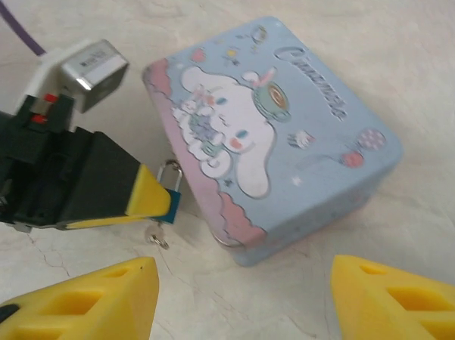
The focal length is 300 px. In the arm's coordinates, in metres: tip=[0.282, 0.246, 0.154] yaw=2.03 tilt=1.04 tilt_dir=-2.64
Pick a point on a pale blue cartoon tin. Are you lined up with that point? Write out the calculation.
Pale blue cartoon tin: pixel (282, 153)
Spot straight below the gripper: (258, 317)
Gap right in the picture ≈ 0.022 m
Gap up in the picture ≈ 0.086 m
Picture right, in the arm's axes = (cos(yaw), sin(yaw)) = (cos(2.03), sin(2.03)) = (-0.443, 0.896)
Picture up, in the arm's axes = (-sin(yaw), cos(yaw)) = (-0.896, -0.443)
Move = gap right · picture right + gap up · picture up = 0.022 · (-0.443, 0.896) + 0.086 · (-0.896, -0.443) = (-0.087, -0.018) m
Goal = tip + move = (0.282, 0.246) + (-0.087, -0.018) = (0.195, 0.228) m
Length of the move = √((-0.087)² + (-0.018)²) = 0.089 m
Lined up (within 0.02 m)? 0.089 ≥ 0.02, so no
